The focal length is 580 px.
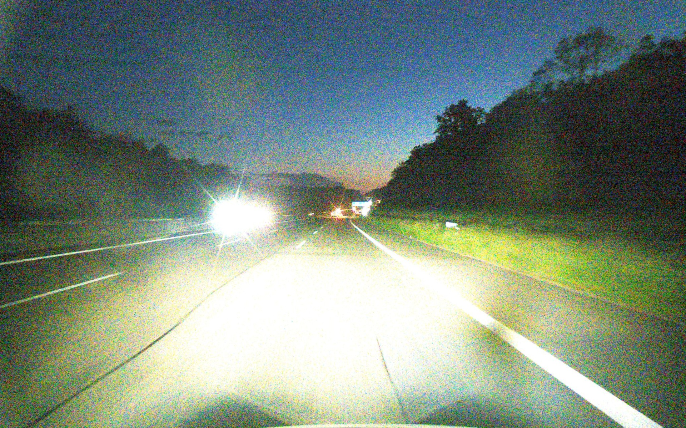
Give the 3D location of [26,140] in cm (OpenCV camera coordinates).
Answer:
(-3353, -695, 6009)

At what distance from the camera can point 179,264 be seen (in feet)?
54.7

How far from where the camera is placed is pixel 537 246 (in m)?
16.8

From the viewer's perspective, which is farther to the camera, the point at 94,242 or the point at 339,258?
the point at 94,242

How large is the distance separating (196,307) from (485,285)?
6740 millimetres

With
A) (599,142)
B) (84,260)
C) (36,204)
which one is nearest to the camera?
(84,260)

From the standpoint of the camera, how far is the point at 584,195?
23376 millimetres

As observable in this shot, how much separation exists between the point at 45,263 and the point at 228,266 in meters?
5.06

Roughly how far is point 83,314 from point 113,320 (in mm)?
854

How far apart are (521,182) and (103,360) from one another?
101 ft

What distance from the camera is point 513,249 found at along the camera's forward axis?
18566 millimetres

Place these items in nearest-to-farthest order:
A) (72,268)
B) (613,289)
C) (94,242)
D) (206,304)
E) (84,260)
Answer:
(206,304), (613,289), (72,268), (84,260), (94,242)

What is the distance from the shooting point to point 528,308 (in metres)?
9.78

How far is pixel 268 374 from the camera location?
553cm

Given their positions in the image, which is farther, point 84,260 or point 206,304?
point 84,260

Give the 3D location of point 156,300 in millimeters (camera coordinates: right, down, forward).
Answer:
(-3324, 1484, 9968)

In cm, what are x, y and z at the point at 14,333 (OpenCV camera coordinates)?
(-414, 145, 715)

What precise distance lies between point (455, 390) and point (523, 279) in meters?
9.78

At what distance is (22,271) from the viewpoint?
13974 millimetres

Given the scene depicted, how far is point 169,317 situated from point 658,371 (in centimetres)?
630

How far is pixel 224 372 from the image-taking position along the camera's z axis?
5.60 metres

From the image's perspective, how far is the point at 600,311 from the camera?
32.0 feet

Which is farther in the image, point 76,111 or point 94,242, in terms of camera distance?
point 76,111
